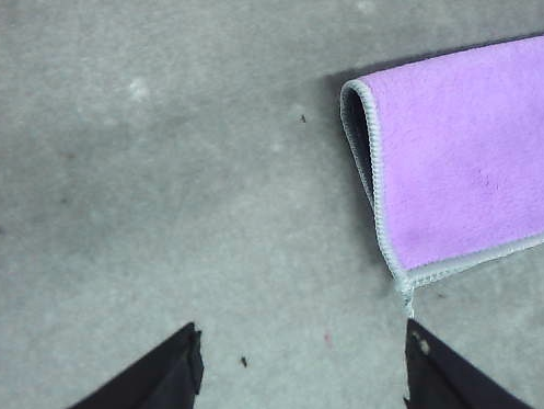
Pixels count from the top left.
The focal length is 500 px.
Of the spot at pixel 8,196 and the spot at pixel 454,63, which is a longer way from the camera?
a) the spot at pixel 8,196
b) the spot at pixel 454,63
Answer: b)
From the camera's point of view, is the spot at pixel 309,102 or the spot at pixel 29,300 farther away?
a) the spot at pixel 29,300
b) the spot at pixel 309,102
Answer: b)
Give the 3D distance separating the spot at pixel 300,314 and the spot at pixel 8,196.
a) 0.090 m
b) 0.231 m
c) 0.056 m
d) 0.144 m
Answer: d)
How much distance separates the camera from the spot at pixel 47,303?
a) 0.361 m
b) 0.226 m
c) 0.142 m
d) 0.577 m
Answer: b)
